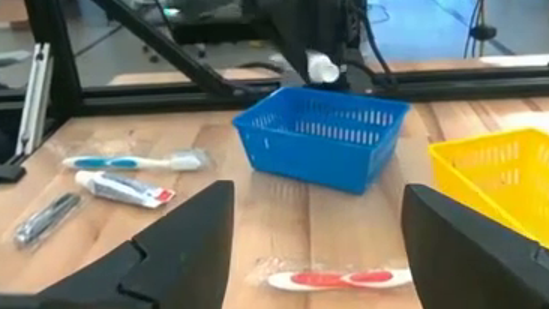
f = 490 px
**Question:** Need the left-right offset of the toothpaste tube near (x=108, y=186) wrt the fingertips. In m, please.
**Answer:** left by 0.180 m

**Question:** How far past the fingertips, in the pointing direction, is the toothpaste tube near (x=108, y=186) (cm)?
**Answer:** approx. 32.4 cm

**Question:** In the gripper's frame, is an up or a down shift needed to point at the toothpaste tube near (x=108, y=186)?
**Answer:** down

